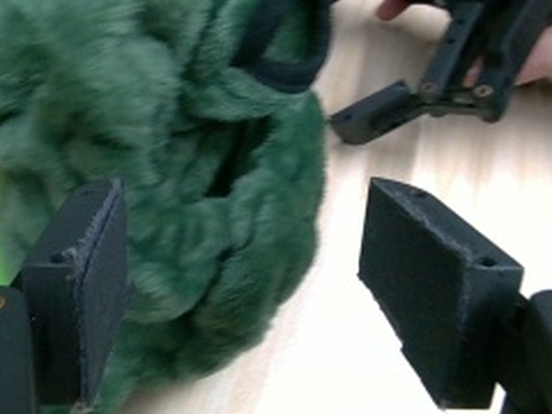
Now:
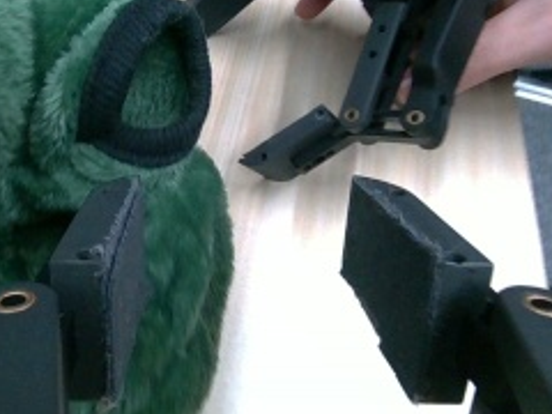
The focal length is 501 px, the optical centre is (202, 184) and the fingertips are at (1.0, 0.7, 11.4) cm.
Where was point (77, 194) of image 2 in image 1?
[225, 104]
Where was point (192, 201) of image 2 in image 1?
[303, 128]
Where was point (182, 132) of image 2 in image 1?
[306, 70]
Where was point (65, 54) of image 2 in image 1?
out of view
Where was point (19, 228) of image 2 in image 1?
[173, 132]
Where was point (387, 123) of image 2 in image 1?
[457, 97]
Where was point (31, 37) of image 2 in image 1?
out of view
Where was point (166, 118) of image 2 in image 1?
[294, 59]
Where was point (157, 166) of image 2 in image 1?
[286, 92]
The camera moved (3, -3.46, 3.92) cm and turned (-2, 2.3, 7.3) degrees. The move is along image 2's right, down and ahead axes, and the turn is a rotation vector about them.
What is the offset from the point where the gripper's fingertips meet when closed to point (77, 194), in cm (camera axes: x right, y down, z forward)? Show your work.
In image 1: (225, 104)
Lens distortion: small
With the camera's turn undone = (225, 104) rotated by (2, -2.3, -7.3) degrees = (193, 85)
Disparity in x = 193 - 77 = 116 px
Pixels from centre = 193 - 202 = -9 px
Depth = (focal length × move right - pixels from centre × move ahead) / disparity = (501 × 3 - (-9) × 3.92) / 116 = (1503 - (-35.28)) / 116 = 1538.28 / 116 = 13.3 cm
Right of the camera = (x - centre x) × depth / focal length = (77 - 202) × 13.3 / 501 = -3.3 cm
Down from the camera = (y - centre y) × depth / focal length = (194 - 184) × 13.3 / 501 = 0.3 cm
From the fingertips = (right, down, depth) - fingertips = (-3.3, 0.3, 13.3) - (1.0, 0.7, 11.4) = (-4.3, -0.4, 1.9) cm
Between the fingers? no
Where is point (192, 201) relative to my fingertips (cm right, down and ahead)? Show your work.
In image 1: (303, 128)
Lens distortion: small
With the camera's turn undone = (303, 128) rotated by (2, -2.3, -7.3) degrees = (274, 100)
Disparity in y = 100 - 201 = -101 px
Pixels from centre = 100 - 184 = -84 px
Depth = (focal length × move down - pixels from centre × move ahead) / disparity = (501 × (-3.46) - (-84) × 3.92) / (-101) = (-1733.46 - (-329.28)) / (-101) = -1404.18 / (-101) = 13.9 cm
Right of the camera = (x - centre x) × depth / focal length = (192 - 202) × 13.9 / 501 = -0.3 cm
Down from the camera = (y - centre y) × depth / focal length = (201 - 184) × 13.9 / 501 = 0.5 cm
From the fingertips = (right, down, depth) - fingertips = (-0.3, 0.5, 13.9) - (1.0, 0.7, 11.4) = (-1.3, -0.2, 2.5) cm
Between the fingers? no
